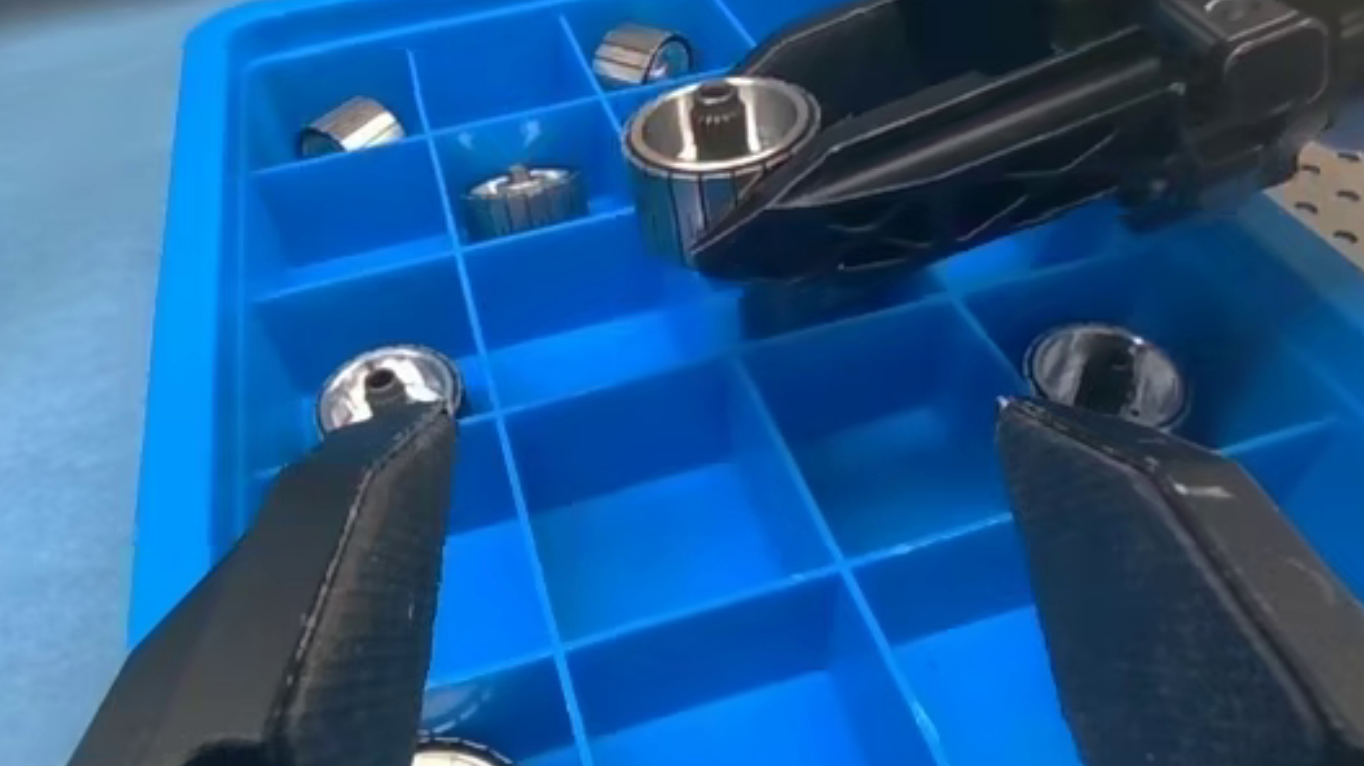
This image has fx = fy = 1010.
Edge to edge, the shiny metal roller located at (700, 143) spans 3.5 cm.
